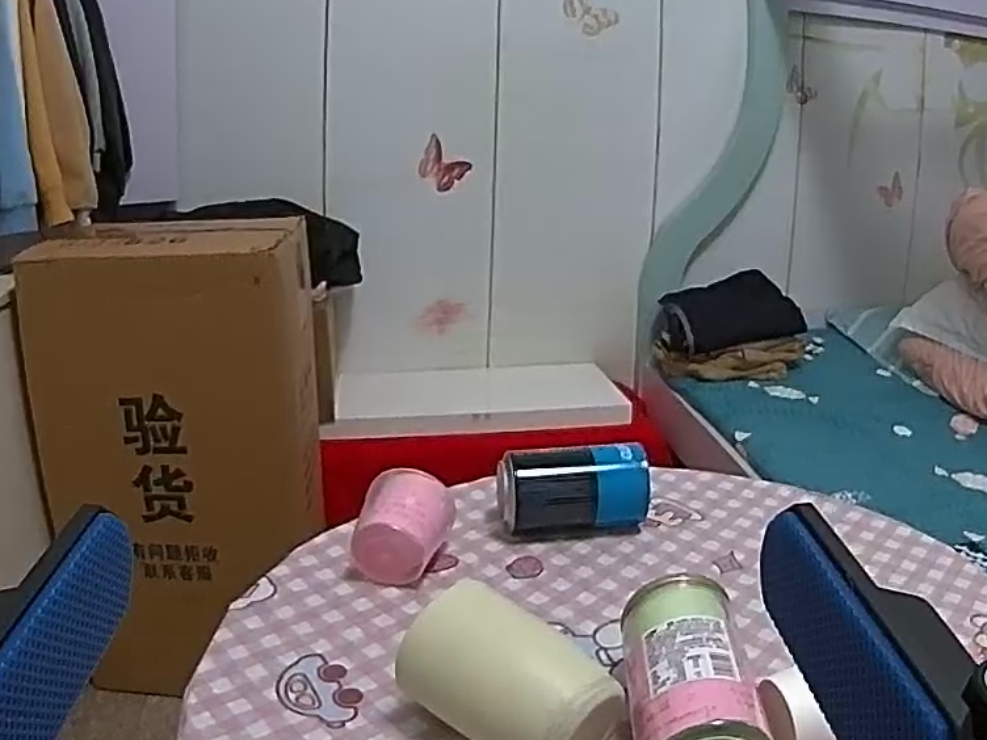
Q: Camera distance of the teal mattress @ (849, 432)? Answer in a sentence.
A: Relative to the camera, the teal mattress @ (849, 432) sits at a depth of 143.5cm.
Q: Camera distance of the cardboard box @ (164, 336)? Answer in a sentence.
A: Relative to the camera, the cardboard box @ (164, 336) sits at a depth of 116.2cm.
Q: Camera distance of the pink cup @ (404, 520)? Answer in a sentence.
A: Relative to the camera, the pink cup @ (404, 520) sits at a depth of 54.8cm.
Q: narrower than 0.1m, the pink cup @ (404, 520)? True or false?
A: True.
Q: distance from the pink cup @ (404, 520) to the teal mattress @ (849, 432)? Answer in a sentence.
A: The Euclidean distance from the pink cup @ (404, 520) to the teal mattress @ (849, 432) measures 121.5cm.
